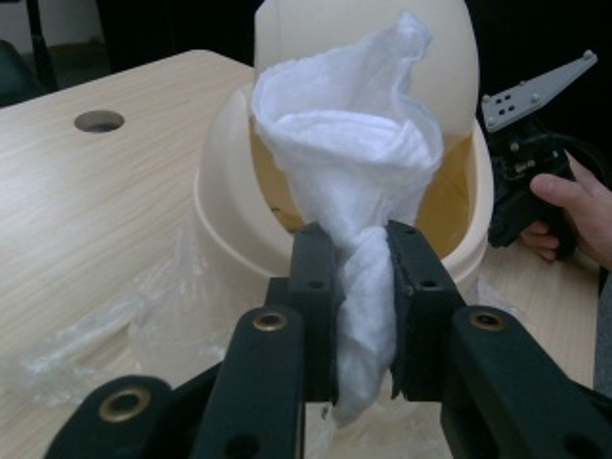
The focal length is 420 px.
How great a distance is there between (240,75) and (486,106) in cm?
37.1

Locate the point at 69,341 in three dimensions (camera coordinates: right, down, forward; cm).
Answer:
(-14.9, 7.1, 26.3)

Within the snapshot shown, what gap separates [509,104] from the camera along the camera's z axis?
1.042 ft

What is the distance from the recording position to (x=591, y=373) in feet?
0.987

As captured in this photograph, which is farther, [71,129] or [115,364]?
[71,129]

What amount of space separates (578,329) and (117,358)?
1.135ft

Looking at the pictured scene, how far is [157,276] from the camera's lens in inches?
12.12

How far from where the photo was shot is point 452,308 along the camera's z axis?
77 mm

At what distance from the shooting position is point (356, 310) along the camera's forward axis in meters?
0.086

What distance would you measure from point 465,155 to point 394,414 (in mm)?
162

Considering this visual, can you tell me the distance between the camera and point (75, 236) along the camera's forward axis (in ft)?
1.081

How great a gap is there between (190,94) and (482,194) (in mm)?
444

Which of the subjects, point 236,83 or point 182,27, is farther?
point 182,27

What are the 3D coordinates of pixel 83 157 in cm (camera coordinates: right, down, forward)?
(-21.4, -6.9, 40.2)

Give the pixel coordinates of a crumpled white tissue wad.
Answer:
(354,161)

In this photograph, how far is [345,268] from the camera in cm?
9.4

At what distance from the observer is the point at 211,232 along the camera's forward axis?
0.528 ft

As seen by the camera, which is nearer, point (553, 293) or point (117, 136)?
point (553, 293)
